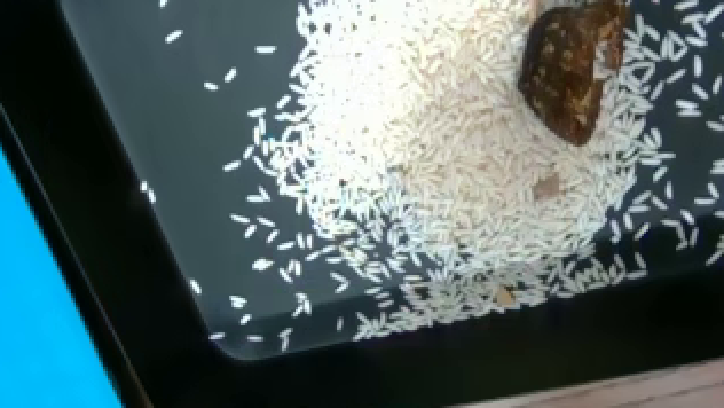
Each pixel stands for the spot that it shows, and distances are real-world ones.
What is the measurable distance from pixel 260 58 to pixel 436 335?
12.1cm

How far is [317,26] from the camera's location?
0.246 metres

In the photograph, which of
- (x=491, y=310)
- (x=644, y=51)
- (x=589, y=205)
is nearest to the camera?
(x=644, y=51)

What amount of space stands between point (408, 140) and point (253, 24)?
0.065 m

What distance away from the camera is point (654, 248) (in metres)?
0.257

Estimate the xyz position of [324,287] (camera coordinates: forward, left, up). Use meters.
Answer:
(0.283, 0.015, -0.032)

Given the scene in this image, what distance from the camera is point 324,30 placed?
24.6 cm

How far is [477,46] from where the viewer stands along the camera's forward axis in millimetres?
235

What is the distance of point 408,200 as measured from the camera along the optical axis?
0.263m

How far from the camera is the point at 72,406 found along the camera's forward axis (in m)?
0.327

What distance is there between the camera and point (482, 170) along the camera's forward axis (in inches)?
9.91

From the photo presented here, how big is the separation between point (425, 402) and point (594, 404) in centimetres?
6.9

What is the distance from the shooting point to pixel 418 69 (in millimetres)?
243

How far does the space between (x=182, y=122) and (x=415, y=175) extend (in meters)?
0.086

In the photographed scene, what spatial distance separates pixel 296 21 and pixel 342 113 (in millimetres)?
34

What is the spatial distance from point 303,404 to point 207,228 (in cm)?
7.7

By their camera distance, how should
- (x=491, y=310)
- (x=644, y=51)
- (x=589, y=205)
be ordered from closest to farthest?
1. (x=644, y=51)
2. (x=589, y=205)
3. (x=491, y=310)

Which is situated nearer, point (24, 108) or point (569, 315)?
point (24, 108)

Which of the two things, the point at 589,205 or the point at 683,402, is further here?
the point at 683,402

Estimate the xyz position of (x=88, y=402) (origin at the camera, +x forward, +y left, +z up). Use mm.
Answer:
(325, 122, -88)

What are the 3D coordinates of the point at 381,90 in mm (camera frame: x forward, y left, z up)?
(249, -6, 38)

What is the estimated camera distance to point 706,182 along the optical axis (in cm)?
24.6

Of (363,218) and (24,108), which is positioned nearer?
(24,108)
